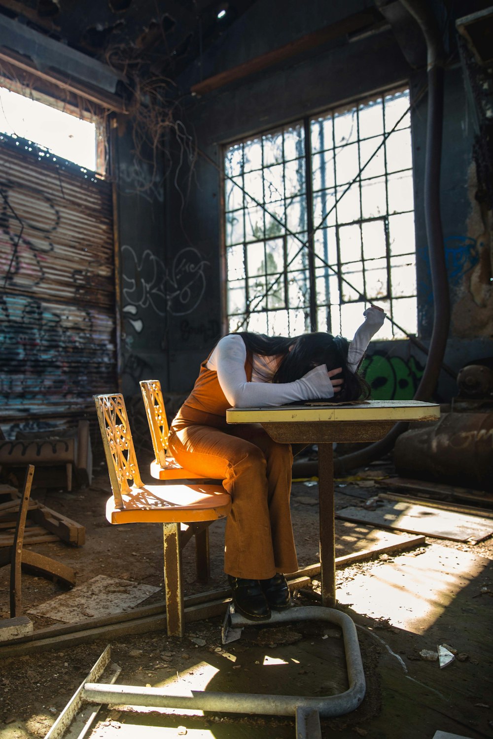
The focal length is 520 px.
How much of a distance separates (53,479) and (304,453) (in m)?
3.23

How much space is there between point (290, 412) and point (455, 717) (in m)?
1.05

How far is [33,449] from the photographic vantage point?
4.90m

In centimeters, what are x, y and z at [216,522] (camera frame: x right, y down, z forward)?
(-24, 123, 416)

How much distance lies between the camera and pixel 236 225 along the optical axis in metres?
8.55

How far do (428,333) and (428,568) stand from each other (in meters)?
4.26

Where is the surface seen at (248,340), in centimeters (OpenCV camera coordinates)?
(1, -13, 232)

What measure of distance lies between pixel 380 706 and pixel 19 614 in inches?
60.9

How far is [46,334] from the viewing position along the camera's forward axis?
7215mm

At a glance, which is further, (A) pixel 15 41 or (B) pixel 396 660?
(A) pixel 15 41

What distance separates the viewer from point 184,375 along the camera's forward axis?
8.93m

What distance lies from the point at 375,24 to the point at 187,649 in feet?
25.8

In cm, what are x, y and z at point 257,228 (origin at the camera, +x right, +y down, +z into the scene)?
(18, -227, 830)

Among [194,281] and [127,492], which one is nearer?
[127,492]

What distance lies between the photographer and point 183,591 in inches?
84.6

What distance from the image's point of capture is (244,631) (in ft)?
7.01

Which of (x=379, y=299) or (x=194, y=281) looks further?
(x=194, y=281)

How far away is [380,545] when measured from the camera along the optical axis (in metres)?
3.17

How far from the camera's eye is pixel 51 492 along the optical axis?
504 cm

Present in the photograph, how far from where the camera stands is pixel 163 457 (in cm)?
278

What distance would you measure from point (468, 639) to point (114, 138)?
848 cm

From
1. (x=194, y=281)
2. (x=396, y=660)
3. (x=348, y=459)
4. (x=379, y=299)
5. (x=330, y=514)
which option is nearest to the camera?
(x=396, y=660)

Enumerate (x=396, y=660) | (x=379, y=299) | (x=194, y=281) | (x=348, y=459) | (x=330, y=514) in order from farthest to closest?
(x=194, y=281) → (x=379, y=299) → (x=348, y=459) → (x=330, y=514) → (x=396, y=660)
